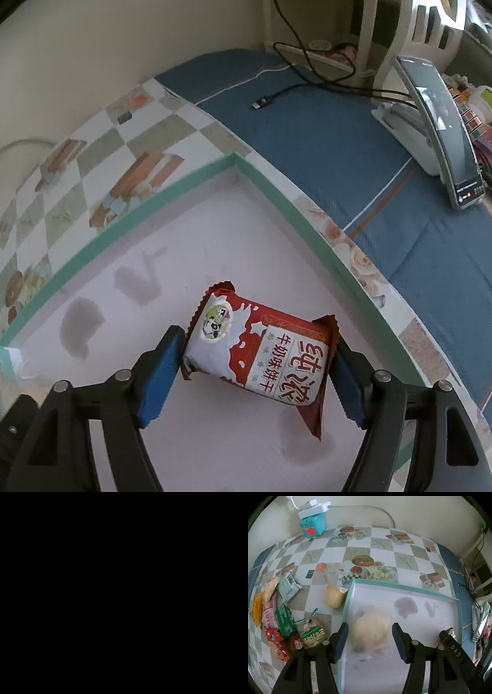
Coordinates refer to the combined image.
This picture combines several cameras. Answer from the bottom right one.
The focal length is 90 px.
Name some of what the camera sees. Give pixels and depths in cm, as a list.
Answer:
- box [408,586]: 16.9 cm
- table [385,546]: 23.9 cm

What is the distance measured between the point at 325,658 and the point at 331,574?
7.19 inches

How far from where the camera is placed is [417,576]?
0.214 m

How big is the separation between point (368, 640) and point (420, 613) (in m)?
0.133

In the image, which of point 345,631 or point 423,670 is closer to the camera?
point 423,670

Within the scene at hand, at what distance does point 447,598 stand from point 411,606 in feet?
0.389

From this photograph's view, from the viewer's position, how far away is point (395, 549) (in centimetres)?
24.0

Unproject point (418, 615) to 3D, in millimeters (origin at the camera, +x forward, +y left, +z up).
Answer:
(181, -106, -32)

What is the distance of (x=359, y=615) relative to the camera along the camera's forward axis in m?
0.169

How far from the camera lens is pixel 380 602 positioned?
0.181m

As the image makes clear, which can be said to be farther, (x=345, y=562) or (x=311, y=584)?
(x=345, y=562)

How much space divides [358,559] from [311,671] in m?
0.279

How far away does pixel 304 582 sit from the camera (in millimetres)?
183

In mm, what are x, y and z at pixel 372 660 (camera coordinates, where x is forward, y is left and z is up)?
(147, -5, -108)

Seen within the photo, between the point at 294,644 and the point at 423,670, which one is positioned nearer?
the point at 423,670

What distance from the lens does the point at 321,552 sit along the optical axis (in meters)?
0.214

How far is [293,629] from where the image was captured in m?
0.130

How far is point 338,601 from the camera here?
0.154 meters
